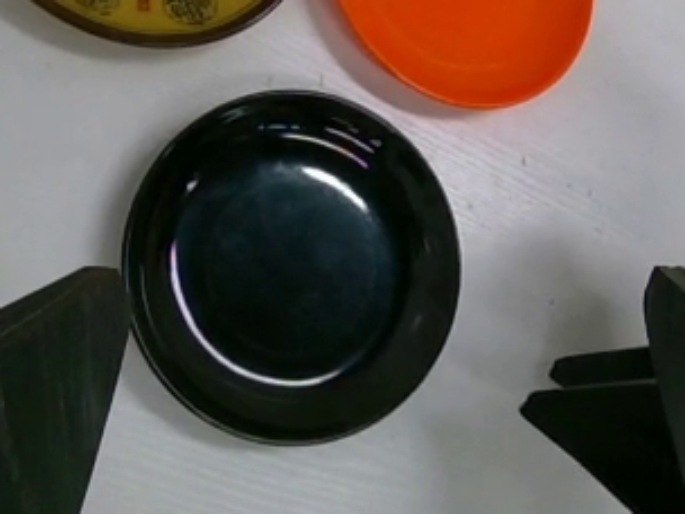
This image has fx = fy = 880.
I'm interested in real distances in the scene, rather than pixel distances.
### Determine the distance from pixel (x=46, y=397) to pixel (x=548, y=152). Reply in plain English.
The distance is about 35.9 cm.

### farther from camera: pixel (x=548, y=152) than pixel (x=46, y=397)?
Yes

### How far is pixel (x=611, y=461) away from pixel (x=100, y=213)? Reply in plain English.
roughly 22.8 cm

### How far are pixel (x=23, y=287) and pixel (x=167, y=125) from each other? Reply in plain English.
Approximately 8.6 cm.

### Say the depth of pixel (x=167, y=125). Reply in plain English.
37.4 cm.

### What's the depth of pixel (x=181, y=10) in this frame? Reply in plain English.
Depth: 37.2 cm.

